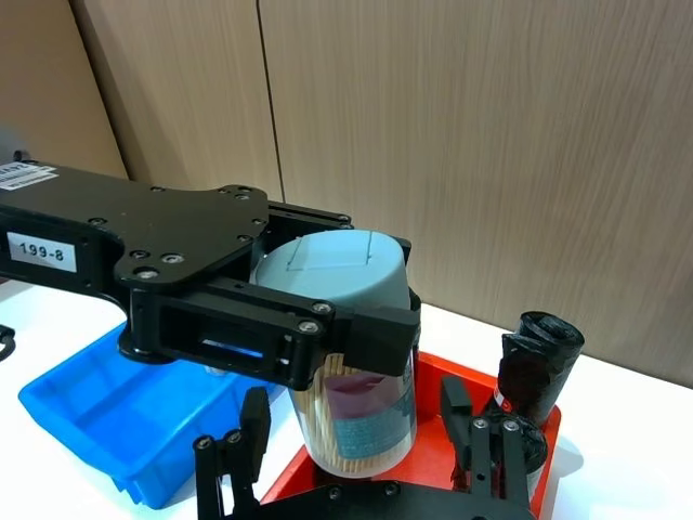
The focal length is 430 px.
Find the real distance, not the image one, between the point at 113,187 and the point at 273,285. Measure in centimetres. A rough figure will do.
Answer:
Approximately 7 centimetres.
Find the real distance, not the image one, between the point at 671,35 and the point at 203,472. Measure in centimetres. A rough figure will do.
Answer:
Approximately 45 centimetres.
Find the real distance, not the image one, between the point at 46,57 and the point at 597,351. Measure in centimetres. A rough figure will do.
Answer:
Approximately 94 centimetres.
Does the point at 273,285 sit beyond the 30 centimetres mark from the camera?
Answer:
No
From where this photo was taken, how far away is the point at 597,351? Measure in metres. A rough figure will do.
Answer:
It's about 0.51 metres away.
